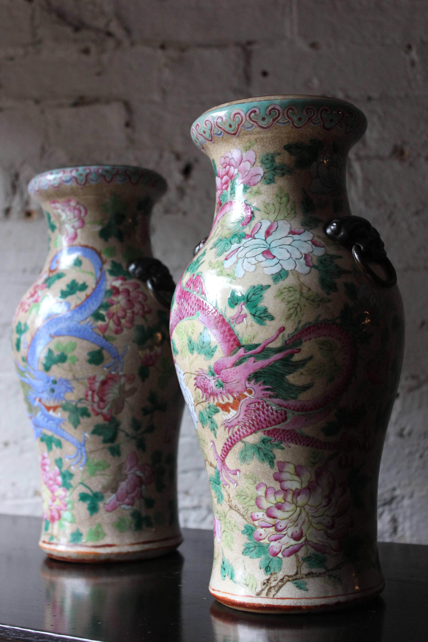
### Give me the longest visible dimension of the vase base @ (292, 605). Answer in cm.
roughly 13.4 centimetres

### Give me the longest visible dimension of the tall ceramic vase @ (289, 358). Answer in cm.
roughly 42.3 centimetres

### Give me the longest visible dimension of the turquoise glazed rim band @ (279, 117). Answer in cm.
roughly 14.4 centimetres

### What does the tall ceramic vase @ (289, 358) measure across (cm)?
roughly 18.4 centimetres

